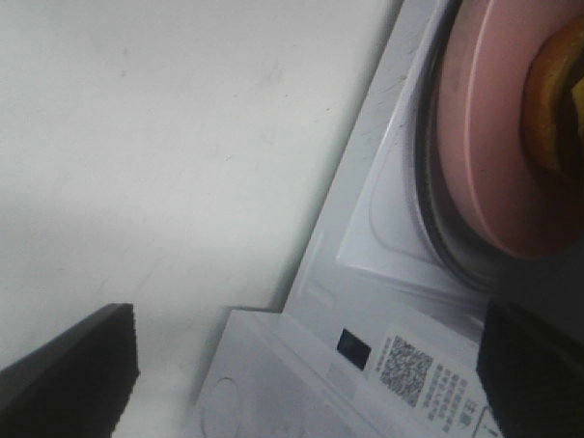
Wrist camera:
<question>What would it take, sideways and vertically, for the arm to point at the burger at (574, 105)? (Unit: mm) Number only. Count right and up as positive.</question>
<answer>[+163, +28]</answer>
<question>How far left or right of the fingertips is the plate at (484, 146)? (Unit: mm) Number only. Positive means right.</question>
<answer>+113</answer>
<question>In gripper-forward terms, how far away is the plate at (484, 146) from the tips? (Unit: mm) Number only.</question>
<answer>193</answer>
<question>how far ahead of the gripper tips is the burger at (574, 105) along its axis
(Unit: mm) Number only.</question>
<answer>190</answer>
